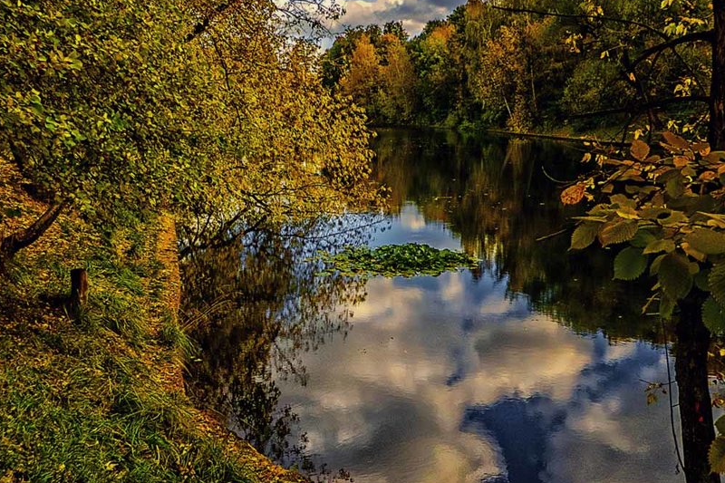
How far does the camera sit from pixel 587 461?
956cm

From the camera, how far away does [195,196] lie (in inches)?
342

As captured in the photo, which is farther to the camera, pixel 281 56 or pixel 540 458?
pixel 281 56

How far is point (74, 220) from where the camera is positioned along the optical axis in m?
9.14

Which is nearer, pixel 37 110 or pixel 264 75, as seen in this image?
pixel 37 110

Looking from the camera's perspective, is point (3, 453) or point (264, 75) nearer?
point (3, 453)

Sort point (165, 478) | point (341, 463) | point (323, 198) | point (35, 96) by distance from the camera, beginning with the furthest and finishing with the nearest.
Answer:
point (323, 198) → point (341, 463) → point (165, 478) → point (35, 96)

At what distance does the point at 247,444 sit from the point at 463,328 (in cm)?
838

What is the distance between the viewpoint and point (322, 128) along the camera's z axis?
1621cm

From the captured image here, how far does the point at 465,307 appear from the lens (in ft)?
55.9

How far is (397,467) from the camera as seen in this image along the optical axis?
9133 millimetres

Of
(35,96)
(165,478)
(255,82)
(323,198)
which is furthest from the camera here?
(323,198)

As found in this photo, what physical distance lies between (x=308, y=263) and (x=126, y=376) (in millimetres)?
12947

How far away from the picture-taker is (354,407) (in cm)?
1104

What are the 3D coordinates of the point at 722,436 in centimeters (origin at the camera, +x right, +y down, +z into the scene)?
(142, 77, 200)

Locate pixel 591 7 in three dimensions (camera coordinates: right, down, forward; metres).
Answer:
(3.13, -3.19, 7.24)

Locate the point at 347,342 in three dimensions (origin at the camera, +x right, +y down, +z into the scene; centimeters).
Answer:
(-40, 278, 1430)

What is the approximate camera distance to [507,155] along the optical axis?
5087 cm

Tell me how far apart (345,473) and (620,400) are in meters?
6.60

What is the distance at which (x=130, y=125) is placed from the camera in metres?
6.99

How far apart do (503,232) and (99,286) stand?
19.1 meters

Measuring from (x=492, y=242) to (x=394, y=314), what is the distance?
9575 millimetres

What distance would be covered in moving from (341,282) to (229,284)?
3943mm
